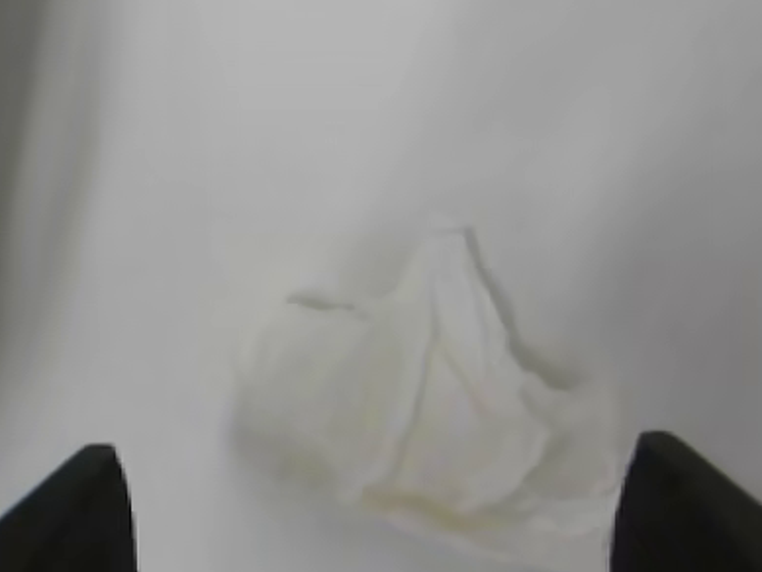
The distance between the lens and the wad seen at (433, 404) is 6.5 in.
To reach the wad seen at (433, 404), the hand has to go right.
